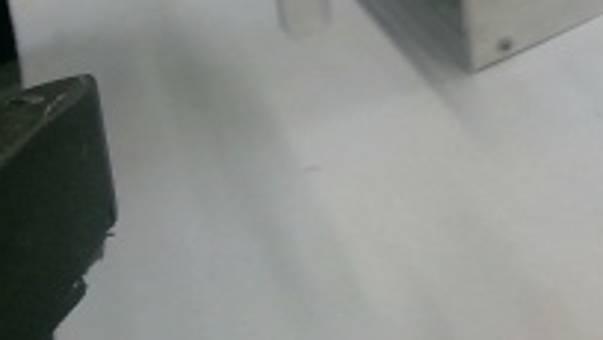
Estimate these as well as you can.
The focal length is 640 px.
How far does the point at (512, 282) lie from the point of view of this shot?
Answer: 0.204m
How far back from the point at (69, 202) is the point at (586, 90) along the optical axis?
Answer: 0.164m
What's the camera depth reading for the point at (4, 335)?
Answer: 0.071m
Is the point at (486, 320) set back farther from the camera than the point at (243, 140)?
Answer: No
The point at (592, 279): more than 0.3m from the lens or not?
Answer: No
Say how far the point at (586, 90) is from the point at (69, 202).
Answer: 0.220m
